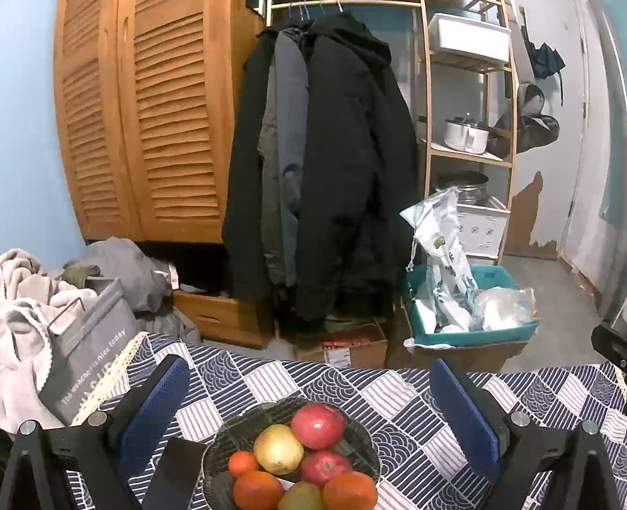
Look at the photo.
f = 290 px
how far away is point column 337, row 259 from the camera in this shot
In inches, please.
Answer: 25.9
Find the depth of point column 263, row 370. In inches, please.
Answer: 18.8
What's the camera's distance to point column 447, row 337, in inches?
Answer: 22.8
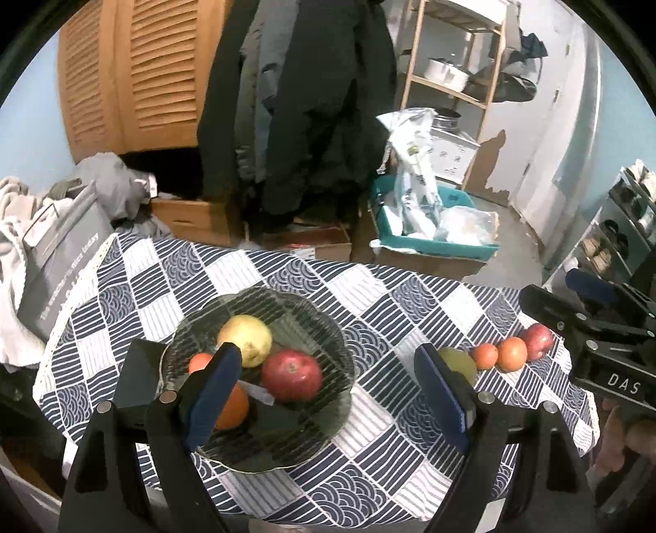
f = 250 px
how far away is point column 276, row 424 from the camera in this shot
In inches, please.
Answer: 10.5
Find the depth of point column 298, row 108. In inches, please.
Answer: 16.3
What's the camera's distance to point column 265, row 245, in inches?
Answer: 32.2
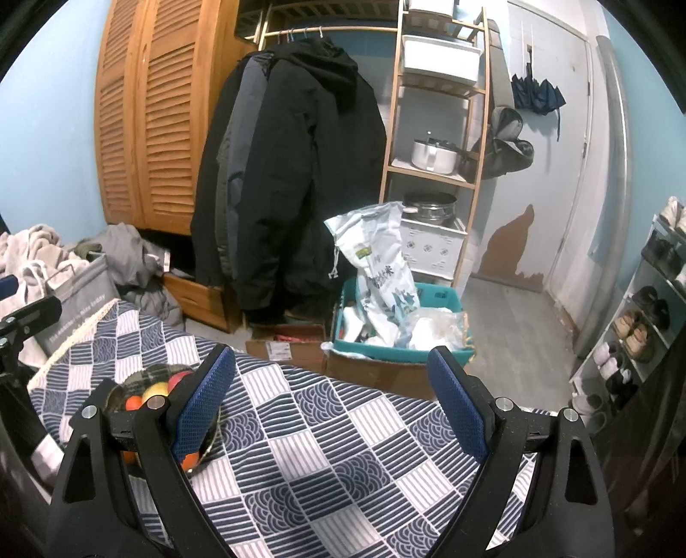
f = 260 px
how far away is point column 387, row 213 from the camera in this shot
In inches, please.
Answer: 25.3
Find the depth of point column 339, row 133. In inches, please.
Answer: 23.7
What's the camera's distance to point column 337, row 317, in inches?
Answer: 25.7
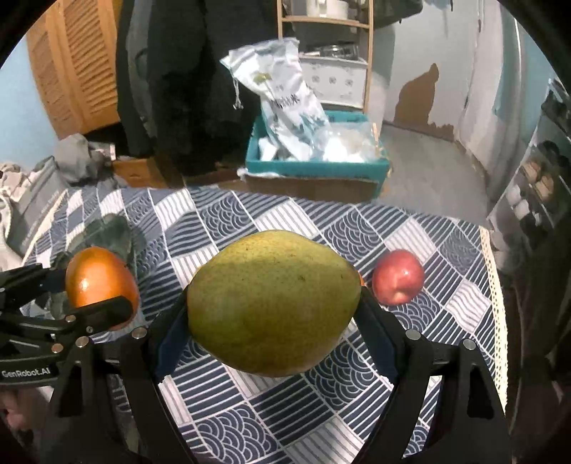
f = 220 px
how far away is point column 342, row 367 from the camera in this shot
In inches, please.
Answer: 8.7
Find the depth of point column 253, row 284. In inches, please.
Answer: 3.3
What's the camera's distance to point column 339, row 181, in inches?
Answer: 19.7
